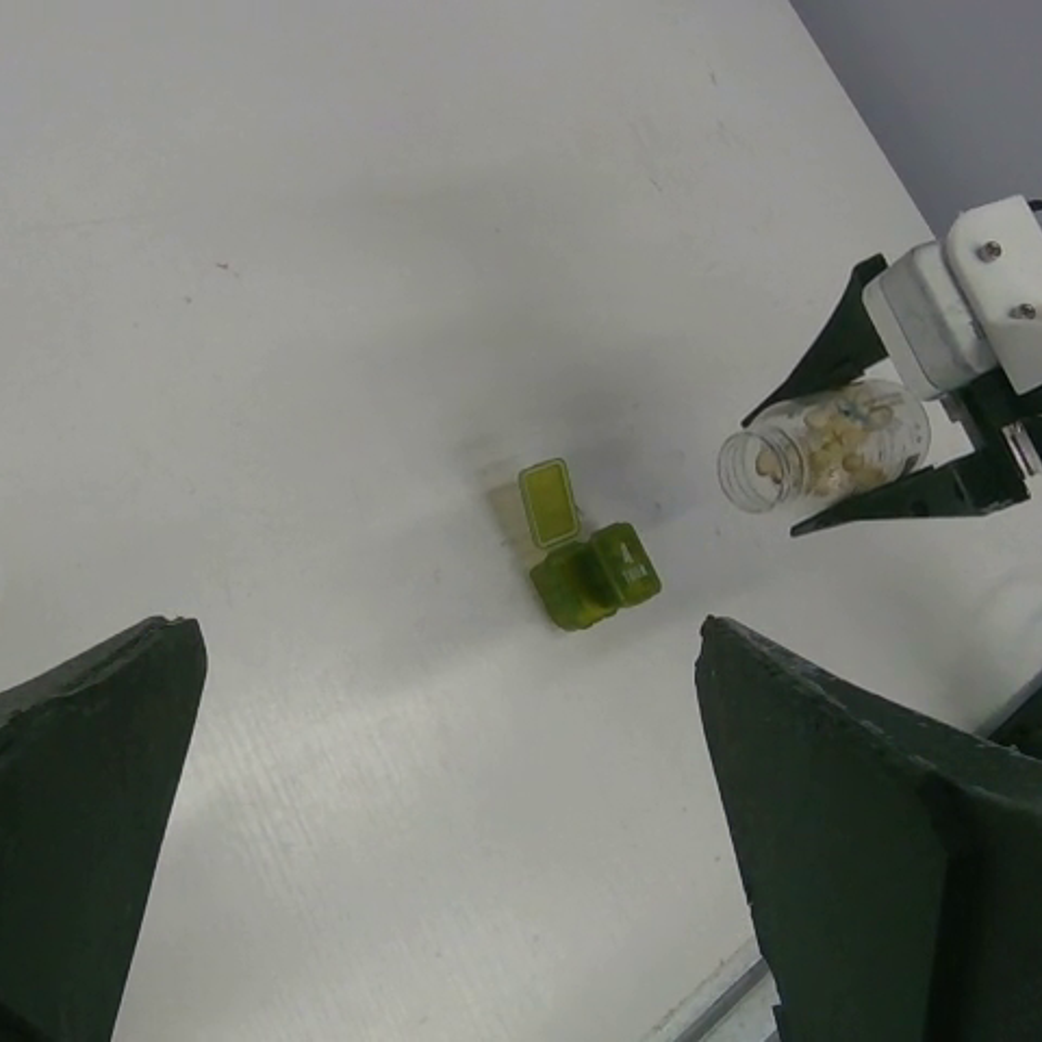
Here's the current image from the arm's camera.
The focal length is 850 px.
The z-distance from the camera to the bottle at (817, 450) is 35 centimeters.
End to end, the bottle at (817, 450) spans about 10 centimeters.
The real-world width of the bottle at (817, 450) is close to 5 centimeters.
